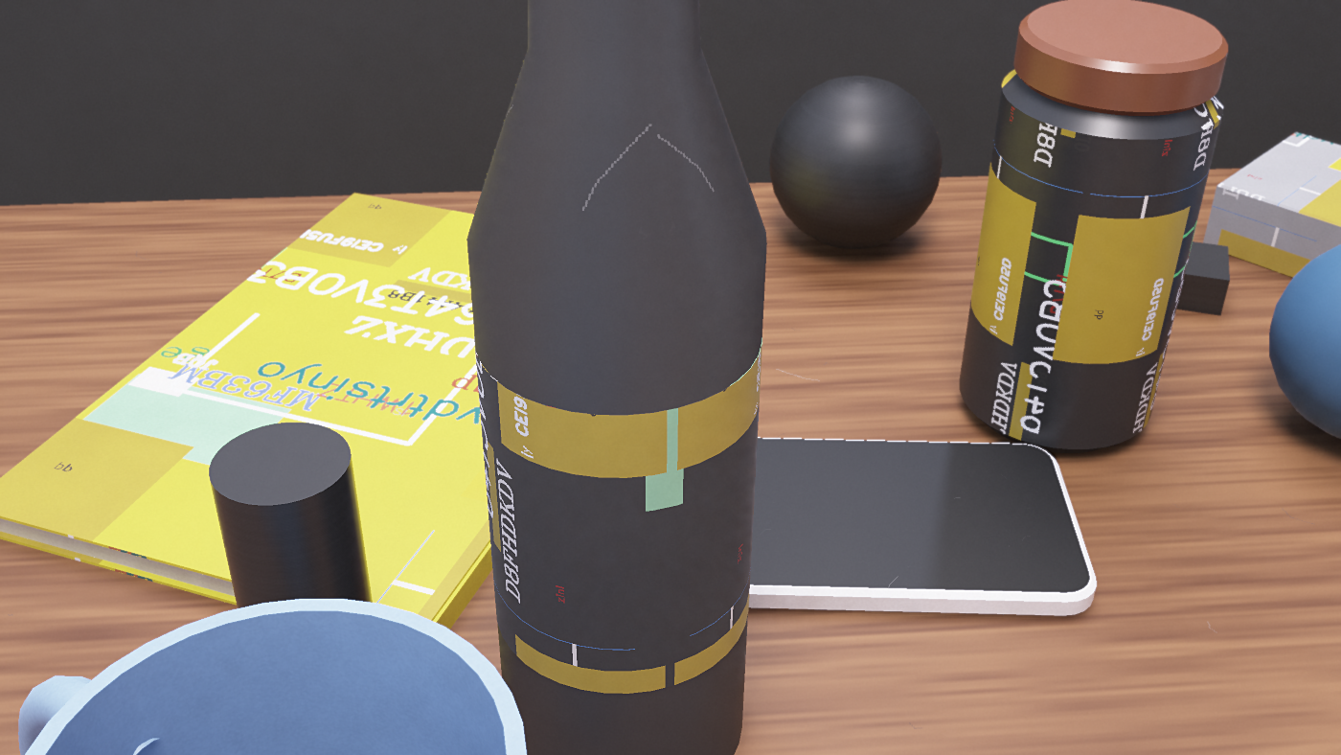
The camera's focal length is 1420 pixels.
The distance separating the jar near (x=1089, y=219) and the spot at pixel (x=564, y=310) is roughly 0.203 m.
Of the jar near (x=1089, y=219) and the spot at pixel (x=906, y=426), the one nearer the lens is the jar near (x=1089, y=219).
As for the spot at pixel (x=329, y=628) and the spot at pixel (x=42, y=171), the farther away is the spot at pixel (x=42, y=171).
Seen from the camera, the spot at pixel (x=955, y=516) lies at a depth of 0.416 m.
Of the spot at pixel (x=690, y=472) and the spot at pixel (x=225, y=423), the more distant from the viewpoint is the spot at pixel (x=225, y=423).
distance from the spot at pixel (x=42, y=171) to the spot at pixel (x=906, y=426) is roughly 0.659 m
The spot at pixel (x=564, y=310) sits 0.261 m from the camera.
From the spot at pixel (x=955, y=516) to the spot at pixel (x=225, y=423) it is 0.229 m.
